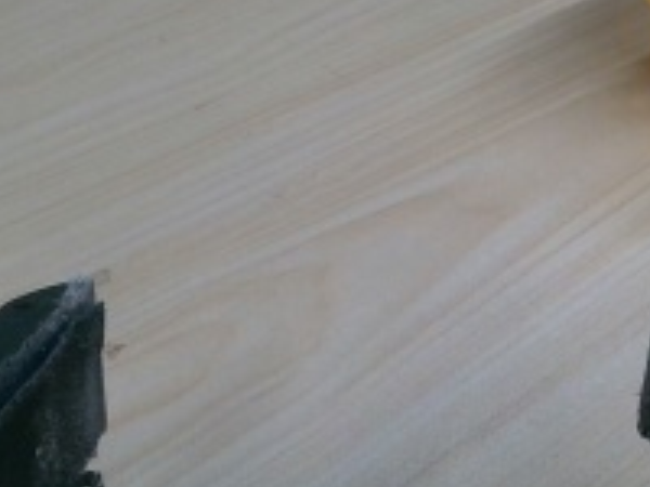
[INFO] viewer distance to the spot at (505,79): 24.9 centimeters
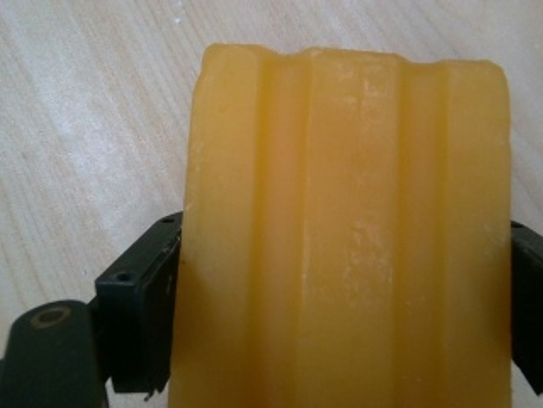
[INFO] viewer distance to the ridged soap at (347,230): 7.2 centimeters
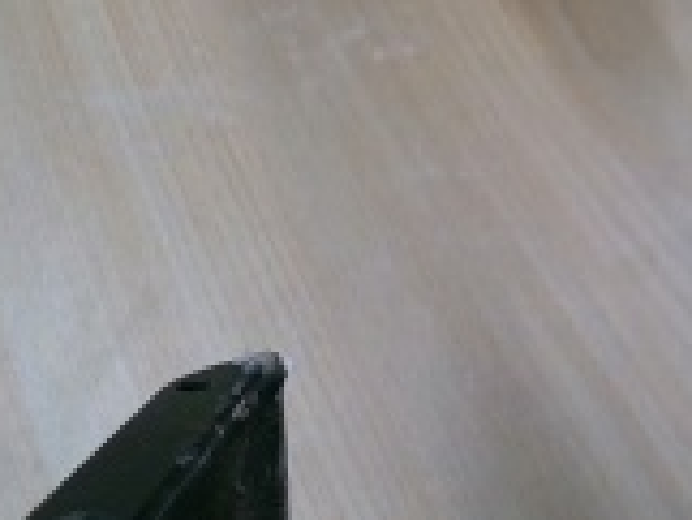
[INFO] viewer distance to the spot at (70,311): 18.6 centimeters
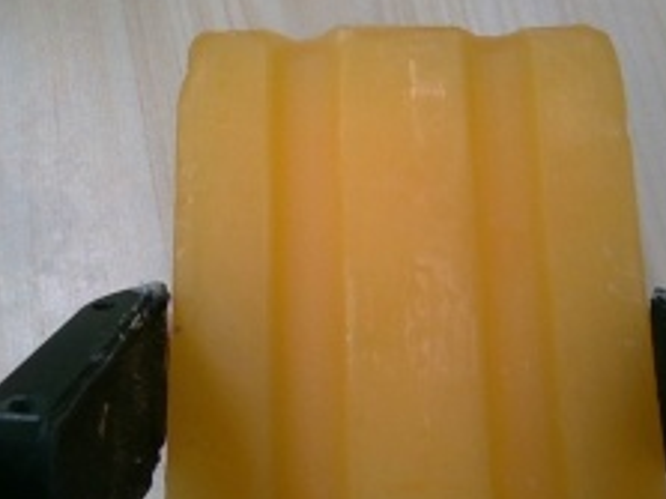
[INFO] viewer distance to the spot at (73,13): 20.6 centimeters
